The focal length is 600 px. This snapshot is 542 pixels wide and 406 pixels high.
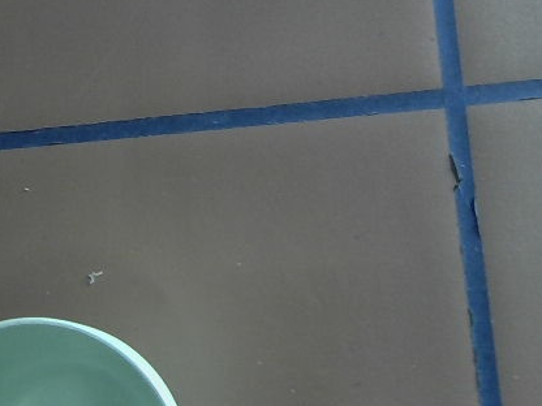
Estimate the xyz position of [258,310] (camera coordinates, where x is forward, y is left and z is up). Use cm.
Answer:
(30.9, 0.6, -5.5)

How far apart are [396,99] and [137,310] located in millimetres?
172

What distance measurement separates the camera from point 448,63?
0.307 metres

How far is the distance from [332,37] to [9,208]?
195 mm

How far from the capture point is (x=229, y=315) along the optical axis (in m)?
0.310

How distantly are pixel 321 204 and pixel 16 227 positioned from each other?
163 mm

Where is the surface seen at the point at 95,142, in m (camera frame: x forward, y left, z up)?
(0.319, 0.094, 0.033)

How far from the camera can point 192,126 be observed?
0.315 meters

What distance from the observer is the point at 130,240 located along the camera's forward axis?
0.315 meters

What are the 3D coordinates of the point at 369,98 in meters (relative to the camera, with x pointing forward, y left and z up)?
(0.309, -0.050, 0.054)

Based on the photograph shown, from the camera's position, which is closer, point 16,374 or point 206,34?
point 16,374

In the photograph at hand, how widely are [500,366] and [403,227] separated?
0.081 m

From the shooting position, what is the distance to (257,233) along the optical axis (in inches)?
12.23

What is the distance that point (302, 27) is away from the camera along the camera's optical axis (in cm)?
31.3

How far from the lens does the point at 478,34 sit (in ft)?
1.007

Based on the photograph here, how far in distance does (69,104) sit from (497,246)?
23.3cm

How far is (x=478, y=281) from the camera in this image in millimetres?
302

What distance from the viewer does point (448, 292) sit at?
0.303 meters

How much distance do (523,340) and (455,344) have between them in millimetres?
32
